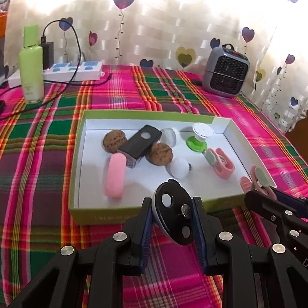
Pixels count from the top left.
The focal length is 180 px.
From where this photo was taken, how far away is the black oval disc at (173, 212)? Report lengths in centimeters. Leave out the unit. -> 10.8
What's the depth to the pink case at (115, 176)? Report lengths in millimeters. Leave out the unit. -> 170
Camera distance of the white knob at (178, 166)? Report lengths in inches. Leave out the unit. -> 8.1
